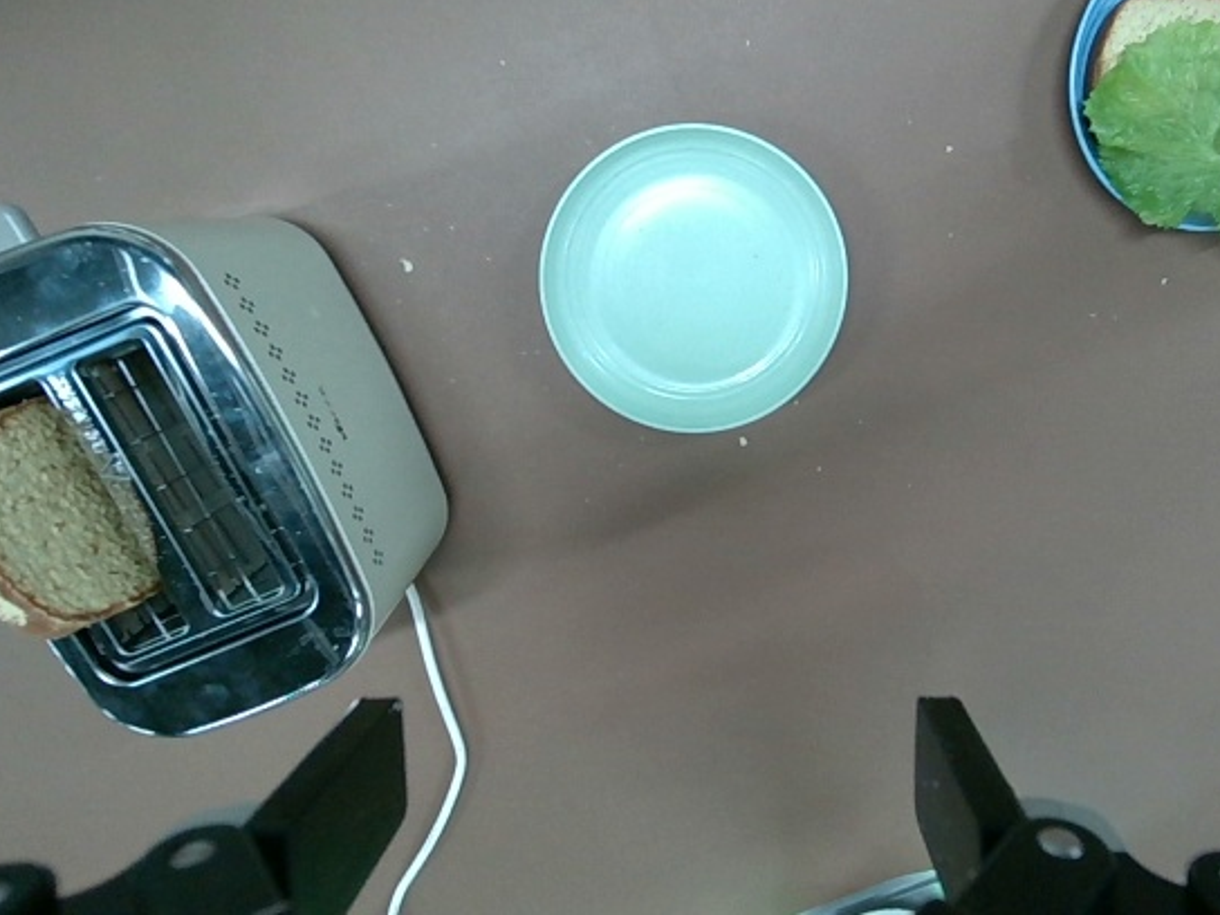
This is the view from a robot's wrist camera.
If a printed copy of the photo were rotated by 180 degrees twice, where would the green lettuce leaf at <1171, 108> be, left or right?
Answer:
right
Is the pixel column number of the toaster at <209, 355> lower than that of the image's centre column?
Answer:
yes
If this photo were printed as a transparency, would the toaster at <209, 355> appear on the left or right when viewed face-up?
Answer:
left
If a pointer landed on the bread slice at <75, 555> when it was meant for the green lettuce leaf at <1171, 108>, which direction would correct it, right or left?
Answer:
right
